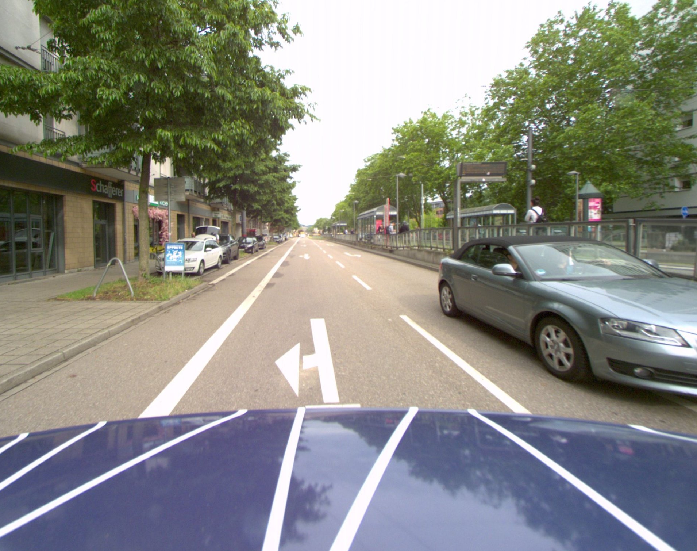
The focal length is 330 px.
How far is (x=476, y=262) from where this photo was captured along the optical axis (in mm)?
5877

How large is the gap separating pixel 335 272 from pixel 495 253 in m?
9.41

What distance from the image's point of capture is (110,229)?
14208mm

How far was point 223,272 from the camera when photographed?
1485 centimetres

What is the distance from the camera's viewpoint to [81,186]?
1151cm

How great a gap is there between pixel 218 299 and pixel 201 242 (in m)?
6.23

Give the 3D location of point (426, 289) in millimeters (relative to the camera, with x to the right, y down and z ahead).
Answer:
(2132, 345, 9955)

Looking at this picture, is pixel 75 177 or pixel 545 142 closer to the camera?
pixel 75 177

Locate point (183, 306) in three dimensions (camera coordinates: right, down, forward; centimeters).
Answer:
(-412, 79, 788)

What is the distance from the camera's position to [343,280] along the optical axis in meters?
12.0

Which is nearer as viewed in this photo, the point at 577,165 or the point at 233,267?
the point at 233,267

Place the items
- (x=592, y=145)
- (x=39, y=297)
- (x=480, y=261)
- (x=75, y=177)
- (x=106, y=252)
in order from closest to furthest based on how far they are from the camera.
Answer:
(x=480, y=261), (x=39, y=297), (x=75, y=177), (x=106, y=252), (x=592, y=145)

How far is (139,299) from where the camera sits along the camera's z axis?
7.74 meters

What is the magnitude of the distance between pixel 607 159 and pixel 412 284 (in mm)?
28223

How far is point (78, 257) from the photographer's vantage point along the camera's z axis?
11771 mm

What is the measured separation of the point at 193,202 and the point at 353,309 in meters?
22.4

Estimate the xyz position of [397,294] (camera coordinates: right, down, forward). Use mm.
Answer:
(1214, 472, 9217)

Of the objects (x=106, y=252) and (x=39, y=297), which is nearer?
(x=39, y=297)

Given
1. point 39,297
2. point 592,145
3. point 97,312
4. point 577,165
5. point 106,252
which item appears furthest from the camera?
point 577,165

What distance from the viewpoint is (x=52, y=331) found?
5.19 metres

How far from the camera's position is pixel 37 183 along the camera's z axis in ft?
31.0

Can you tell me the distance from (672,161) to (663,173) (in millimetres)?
2286

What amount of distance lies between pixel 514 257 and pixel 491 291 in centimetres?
52
